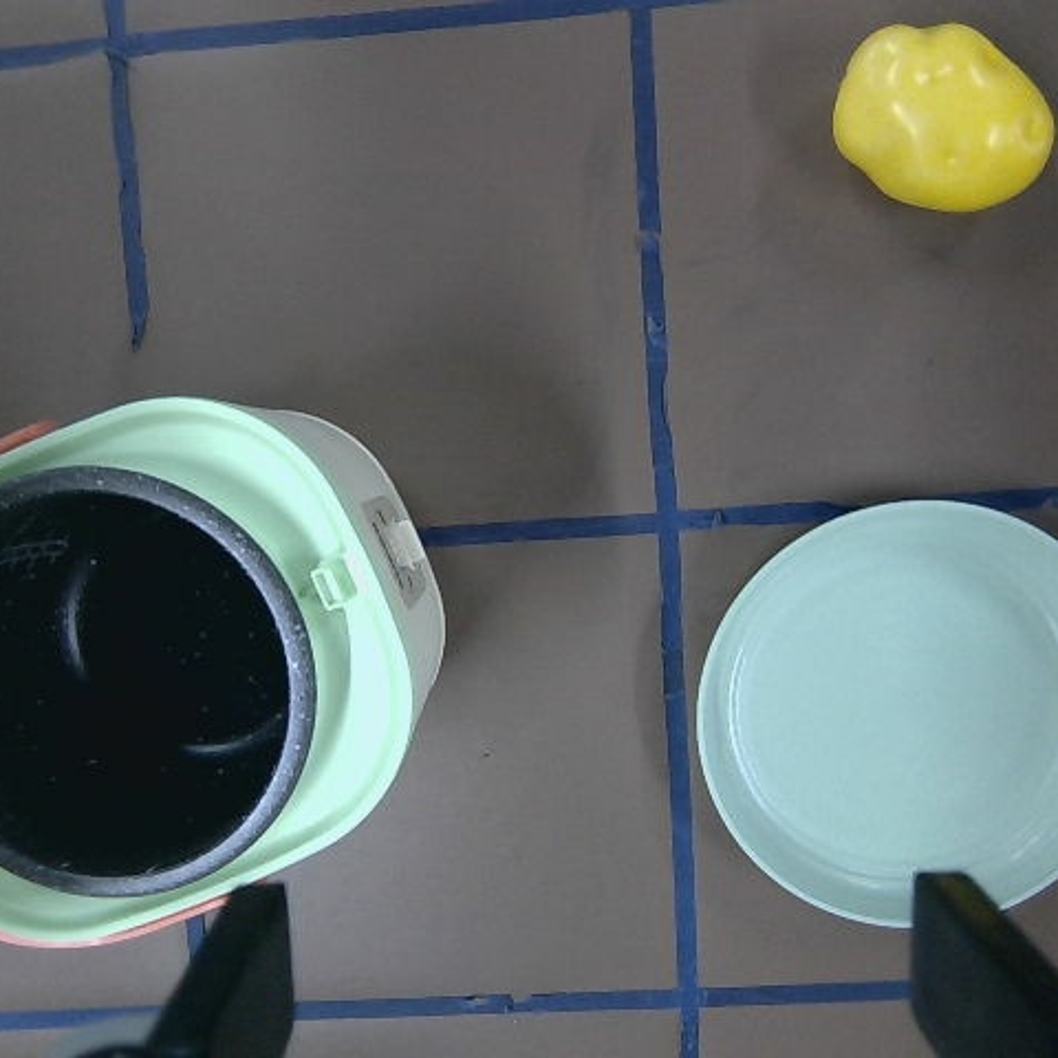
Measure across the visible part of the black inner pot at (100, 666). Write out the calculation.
Physical size: about 13.9 cm
Edge pixels: (99, 468), (99, 893)
Size in pixels = 893 - 468 = 425 px
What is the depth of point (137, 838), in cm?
36.2
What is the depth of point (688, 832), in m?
0.501
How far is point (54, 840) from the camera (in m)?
0.351
